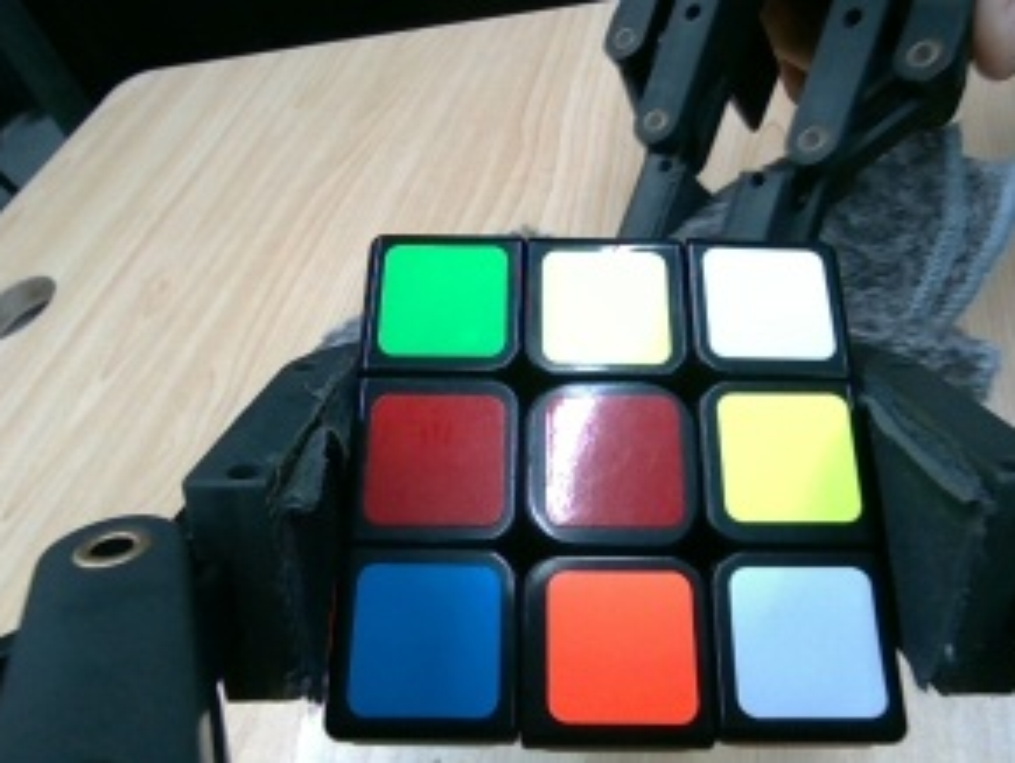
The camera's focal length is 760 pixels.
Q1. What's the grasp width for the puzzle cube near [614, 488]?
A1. 2 inches

